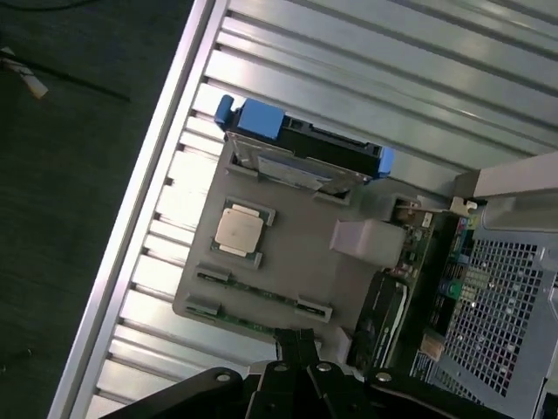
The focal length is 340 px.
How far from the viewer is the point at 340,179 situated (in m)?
0.26

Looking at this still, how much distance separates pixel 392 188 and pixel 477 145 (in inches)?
4.45

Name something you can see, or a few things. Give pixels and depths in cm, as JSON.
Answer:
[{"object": "thin green strip", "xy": [261, 292], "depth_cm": 36.3}, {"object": "tray", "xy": [304, 250], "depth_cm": 36.9}]

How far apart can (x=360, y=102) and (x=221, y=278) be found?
0.24 meters

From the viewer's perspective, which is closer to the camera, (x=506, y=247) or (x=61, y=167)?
(x=506, y=247)

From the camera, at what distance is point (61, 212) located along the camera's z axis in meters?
1.21

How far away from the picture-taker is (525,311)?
9.47 inches

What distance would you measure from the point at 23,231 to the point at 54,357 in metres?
0.46

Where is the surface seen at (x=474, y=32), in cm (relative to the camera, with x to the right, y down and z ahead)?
(22.7, -20.8, 39.2)

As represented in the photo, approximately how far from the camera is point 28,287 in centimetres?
119.9

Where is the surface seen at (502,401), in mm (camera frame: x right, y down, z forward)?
(156, 131, 235)

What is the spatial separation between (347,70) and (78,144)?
115.7cm

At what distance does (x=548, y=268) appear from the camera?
0.23 meters

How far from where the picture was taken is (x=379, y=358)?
0.974 feet

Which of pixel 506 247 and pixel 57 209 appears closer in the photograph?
pixel 506 247

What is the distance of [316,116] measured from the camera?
0.38 meters

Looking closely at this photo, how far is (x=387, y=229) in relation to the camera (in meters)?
0.23
